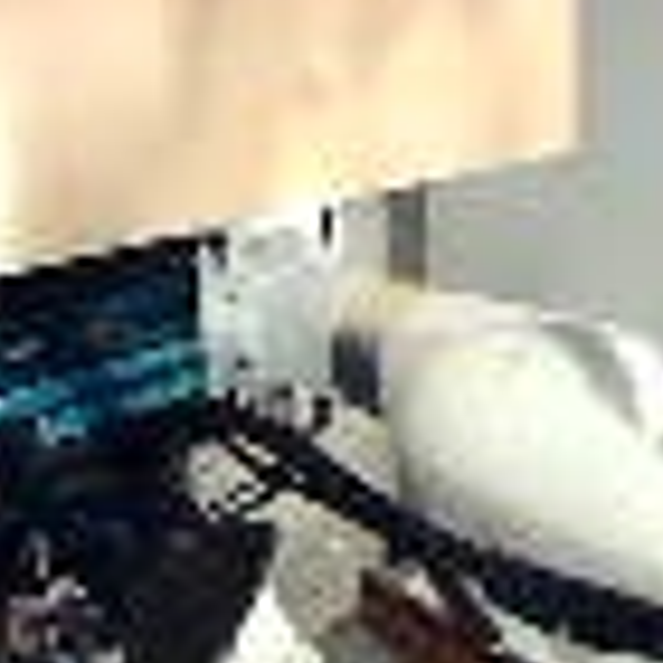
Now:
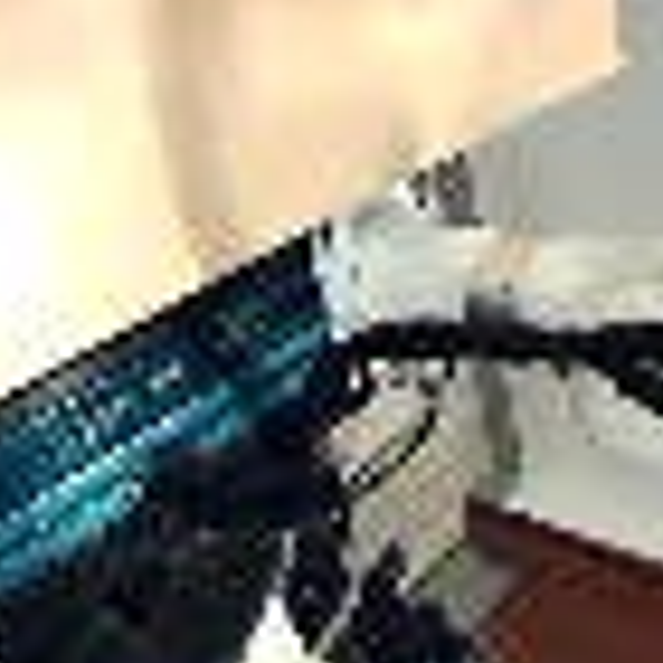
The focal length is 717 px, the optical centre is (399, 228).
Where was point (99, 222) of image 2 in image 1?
out of view
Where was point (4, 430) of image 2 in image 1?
out of view
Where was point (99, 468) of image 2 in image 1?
out of view
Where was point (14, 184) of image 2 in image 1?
out of view
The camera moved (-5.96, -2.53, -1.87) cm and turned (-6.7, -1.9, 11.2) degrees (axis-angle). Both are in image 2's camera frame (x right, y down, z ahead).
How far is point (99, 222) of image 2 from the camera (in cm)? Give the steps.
Match in image 1: out of view, so can't triangulate
Depth by eye ≈ 36.9 cm
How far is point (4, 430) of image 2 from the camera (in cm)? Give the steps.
Match in image 1: out of view, so can't triangulate
Depth by eye ≈ 38.1 cm
